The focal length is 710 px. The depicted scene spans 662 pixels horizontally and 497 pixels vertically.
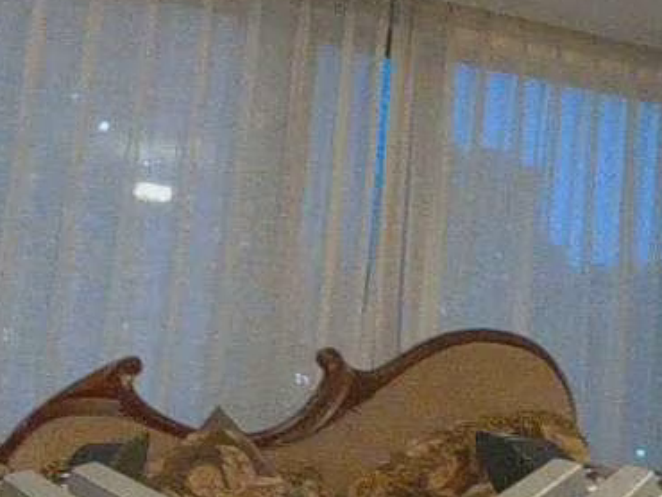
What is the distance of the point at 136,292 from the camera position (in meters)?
2.517

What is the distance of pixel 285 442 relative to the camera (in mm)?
1962

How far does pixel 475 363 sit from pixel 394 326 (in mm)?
690

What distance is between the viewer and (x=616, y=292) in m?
3.081

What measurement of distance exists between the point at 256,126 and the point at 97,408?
1.284 m

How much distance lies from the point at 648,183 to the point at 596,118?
36.7cm

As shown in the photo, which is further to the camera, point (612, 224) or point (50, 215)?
point (612, 224)

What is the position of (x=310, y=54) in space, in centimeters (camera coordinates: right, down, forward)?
(-8.4, -74.9, 276.7)

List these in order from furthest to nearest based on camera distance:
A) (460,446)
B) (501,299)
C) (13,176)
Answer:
1. (501,299)
2. (13,176)
3. (460,446)

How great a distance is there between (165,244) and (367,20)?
1.197m

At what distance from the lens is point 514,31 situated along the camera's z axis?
3095 mm

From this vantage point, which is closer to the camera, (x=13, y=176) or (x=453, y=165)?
(x=13, y=176)

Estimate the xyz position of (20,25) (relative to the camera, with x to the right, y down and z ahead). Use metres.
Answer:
(-1.105, -0.793, 2.462)

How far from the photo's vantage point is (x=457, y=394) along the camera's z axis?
2.068 metres

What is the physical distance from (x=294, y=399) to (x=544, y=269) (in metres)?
1.194

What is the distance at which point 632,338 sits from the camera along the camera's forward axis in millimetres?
3068

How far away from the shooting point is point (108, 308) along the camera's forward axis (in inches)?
97.71

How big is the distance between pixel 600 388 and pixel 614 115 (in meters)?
1.190

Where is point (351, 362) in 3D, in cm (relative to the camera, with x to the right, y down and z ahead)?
(7.5, 43.6, 269.2)

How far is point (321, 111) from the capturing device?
2758 mm

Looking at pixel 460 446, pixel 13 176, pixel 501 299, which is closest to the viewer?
pixel 460 446

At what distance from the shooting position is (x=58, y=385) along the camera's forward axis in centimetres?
239.1

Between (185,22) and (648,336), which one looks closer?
(185,22)
